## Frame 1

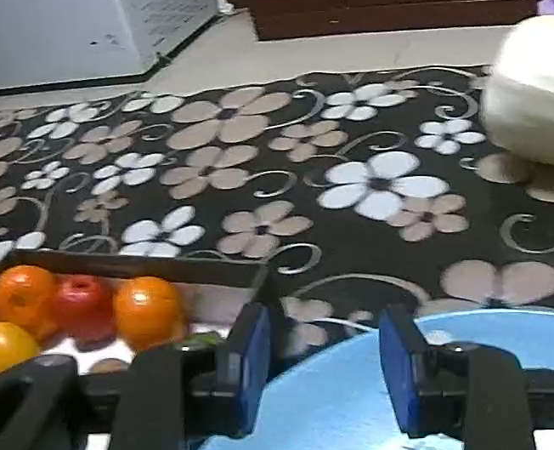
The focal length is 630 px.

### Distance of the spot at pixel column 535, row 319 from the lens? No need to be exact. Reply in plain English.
I'd say 227 millimetres.

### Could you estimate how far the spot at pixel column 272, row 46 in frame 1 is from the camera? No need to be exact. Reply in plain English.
About 1921 millimetres from the camera.

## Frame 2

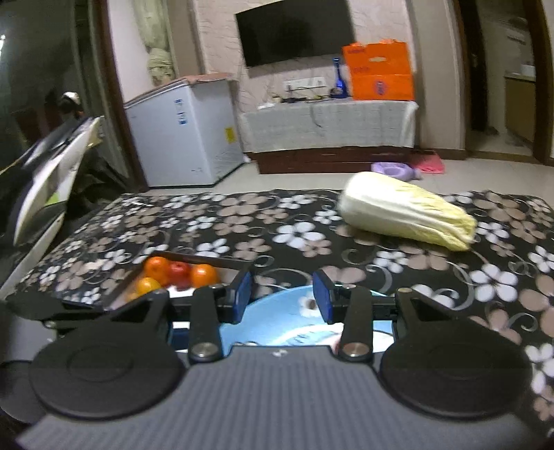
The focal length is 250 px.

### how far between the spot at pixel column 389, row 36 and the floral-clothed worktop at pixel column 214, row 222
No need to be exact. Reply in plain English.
Best guess: 1928 millimetres.

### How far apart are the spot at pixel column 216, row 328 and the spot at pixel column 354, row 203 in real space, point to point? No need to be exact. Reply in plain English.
I get 307 millimetres.

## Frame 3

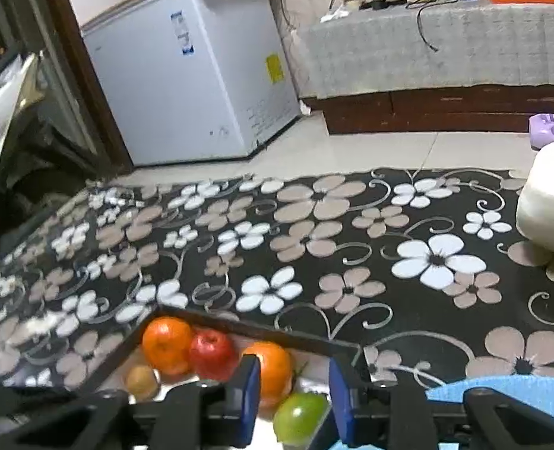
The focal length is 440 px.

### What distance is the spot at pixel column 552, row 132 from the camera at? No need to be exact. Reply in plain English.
Roughly 1282 millimetres from the viewpoint.

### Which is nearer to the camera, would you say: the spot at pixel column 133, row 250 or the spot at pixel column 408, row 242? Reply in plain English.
Pretty sure it's the spot at pixel column 408, row 242.

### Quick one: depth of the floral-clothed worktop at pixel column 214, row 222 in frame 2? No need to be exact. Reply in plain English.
495 millimetres from the camera.

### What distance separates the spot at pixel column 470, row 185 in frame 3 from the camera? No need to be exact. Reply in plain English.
Its depth is about 427 millimetres.

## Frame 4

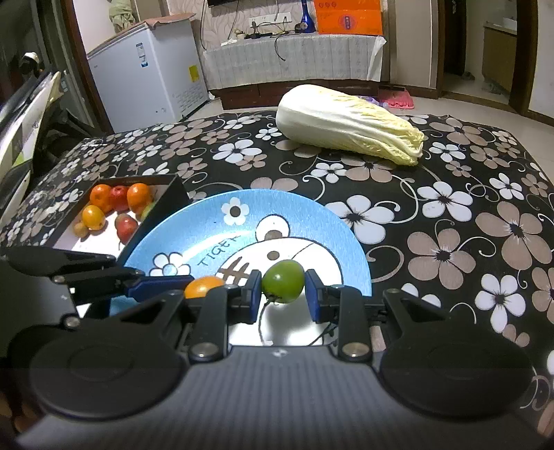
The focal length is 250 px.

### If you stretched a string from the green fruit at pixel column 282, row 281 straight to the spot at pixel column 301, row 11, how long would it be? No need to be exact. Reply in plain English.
Estimated: 2089 millimetres.

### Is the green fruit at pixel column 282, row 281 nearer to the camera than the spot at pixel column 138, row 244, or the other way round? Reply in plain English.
The green fruit at pixel column 282, row 281 is the nearer one.

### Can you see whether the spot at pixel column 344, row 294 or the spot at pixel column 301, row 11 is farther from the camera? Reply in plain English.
The farther one is the spot at pixel column 301, row 11.

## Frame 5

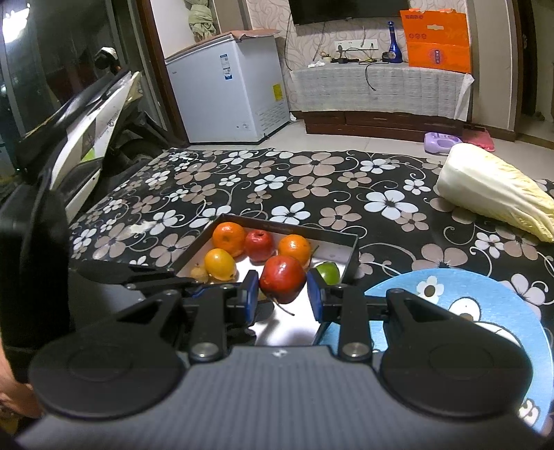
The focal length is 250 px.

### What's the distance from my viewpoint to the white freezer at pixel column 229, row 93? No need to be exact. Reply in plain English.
I'd say 1743 millimetres.

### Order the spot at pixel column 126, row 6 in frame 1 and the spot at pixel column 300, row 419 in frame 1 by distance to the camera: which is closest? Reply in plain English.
The spot at pixel column 300, row 419 in frame 1 is nearer.

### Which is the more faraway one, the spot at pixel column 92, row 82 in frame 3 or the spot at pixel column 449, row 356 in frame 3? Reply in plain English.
My answer is the spot at pixel column 92, row 82 in frame 3.

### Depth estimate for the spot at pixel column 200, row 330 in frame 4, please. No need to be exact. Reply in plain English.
That's 64 millimetres.

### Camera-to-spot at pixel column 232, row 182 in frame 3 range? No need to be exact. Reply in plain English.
I'd estimate 605 millimetres.

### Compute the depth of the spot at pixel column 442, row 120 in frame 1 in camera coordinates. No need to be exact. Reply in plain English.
The spot at pixel column 442, row 120 in frame 1 sits about 428 millimetres away.

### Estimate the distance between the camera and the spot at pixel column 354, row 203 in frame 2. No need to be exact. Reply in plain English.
Roughly 346 millimetres from the viewpoint.

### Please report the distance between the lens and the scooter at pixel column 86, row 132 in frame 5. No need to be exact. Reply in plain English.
Its depth is about 842 millimetres.

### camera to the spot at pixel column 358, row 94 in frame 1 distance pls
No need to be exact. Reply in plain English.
Its depth is about 493 millimetres.

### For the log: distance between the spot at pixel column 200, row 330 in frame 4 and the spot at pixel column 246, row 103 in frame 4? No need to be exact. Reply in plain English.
1950 millimetres or so.

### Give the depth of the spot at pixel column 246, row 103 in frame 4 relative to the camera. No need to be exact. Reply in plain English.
Approximately 1799 millimetres.

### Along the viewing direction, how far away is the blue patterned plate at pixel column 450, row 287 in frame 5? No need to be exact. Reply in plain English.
It's about 188 millimetres away.

